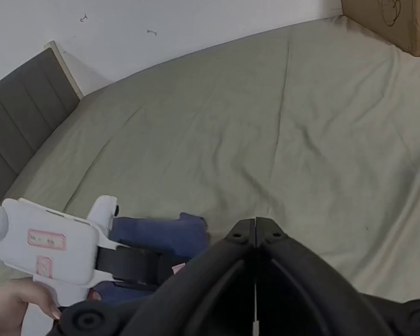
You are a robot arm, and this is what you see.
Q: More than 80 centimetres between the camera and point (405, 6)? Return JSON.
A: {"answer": false}
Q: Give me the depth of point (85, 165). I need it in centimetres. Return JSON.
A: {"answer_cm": 64.0}
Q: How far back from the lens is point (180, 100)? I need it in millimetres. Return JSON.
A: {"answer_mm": 699}
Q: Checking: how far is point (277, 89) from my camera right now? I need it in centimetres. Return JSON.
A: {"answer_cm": 55.1}
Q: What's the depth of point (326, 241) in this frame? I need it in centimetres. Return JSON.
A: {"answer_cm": 27.0}
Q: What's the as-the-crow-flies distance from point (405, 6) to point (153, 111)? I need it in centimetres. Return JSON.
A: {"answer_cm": 80.5}
